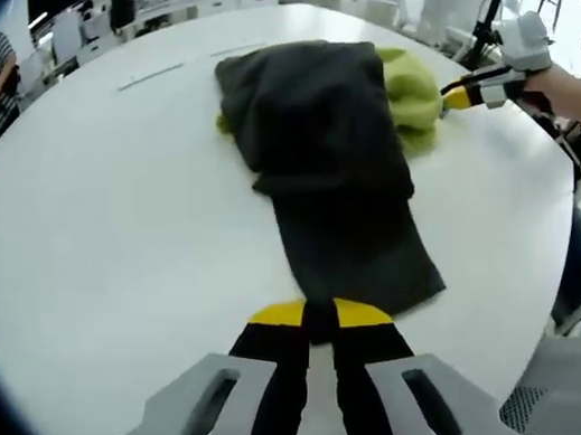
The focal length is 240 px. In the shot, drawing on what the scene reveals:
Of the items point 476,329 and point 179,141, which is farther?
point 179,141

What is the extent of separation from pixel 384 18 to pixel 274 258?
3579 millimetres

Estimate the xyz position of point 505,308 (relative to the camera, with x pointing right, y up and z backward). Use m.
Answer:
(0.153, -0.072, -0.110)

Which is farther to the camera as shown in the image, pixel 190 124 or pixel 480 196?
pixel 190 124

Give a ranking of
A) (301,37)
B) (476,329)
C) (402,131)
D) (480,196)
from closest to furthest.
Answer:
(476,329), (480,196), (402,131), (301,37)

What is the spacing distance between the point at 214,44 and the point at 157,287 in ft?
1.505

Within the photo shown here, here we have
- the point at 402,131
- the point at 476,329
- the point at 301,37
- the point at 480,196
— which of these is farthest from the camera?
the point at 301,37

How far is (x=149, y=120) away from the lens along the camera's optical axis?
221mm

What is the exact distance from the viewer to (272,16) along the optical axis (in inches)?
20.70

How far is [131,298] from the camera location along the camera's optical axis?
0.124 metres

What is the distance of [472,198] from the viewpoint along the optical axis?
16.3cm

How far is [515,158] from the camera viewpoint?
0.199m

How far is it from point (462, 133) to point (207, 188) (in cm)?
28.3

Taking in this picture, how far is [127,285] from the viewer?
127 mm

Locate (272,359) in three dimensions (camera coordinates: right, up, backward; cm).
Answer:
(-0.7, -4.7, -6.8)

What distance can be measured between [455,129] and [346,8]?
2.909 m

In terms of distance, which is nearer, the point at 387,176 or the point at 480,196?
the point at 387,176

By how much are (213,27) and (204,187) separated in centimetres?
59.1

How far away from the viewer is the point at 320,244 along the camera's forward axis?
14.1 cm

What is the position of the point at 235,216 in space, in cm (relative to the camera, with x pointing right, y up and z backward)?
(-3.7, 0.0, -15.6)

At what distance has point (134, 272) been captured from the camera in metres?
0.132

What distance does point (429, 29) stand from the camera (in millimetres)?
2042

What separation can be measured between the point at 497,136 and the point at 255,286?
35.2cm
